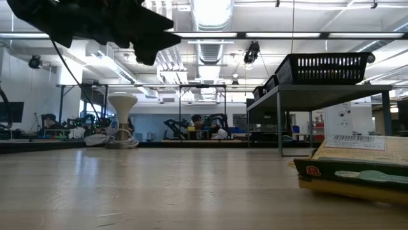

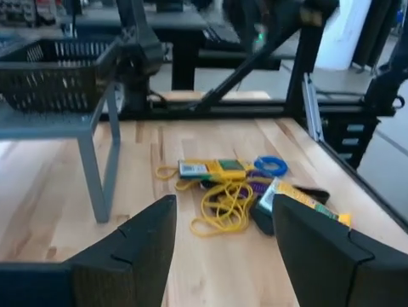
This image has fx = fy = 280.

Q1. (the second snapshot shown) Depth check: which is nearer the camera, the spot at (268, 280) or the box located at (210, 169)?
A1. The spot at (268, 280).

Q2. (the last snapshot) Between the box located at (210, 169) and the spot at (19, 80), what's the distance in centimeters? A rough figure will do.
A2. 26 cm.

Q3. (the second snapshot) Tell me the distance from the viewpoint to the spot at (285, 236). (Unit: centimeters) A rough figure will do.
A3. 9 cm.

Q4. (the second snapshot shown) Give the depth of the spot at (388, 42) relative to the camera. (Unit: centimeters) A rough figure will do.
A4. 396 cm.

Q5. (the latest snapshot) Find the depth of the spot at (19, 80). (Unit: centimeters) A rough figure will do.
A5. 26 cm.

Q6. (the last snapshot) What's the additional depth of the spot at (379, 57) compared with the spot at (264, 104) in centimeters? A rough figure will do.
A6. 338 cm.

